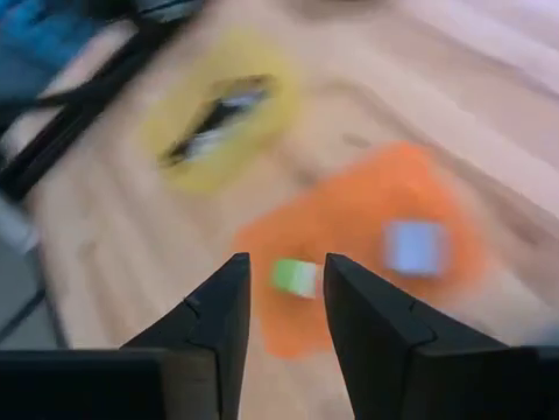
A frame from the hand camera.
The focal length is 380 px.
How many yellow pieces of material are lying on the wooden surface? There is one yellow piece.
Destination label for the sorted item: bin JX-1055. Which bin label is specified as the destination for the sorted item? Bin JX-1055.
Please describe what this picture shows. A blurry view from above shows a black two-fingered gripper over a light wooden surface, on which an orange cloth-like piece holds a small green and white block and a bluish-grey block, with a dark and silvery object on a yellow piece nearby.
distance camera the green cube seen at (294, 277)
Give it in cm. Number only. 36.0
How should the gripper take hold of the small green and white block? It should centre its fingers on either side of the block and close them gently.
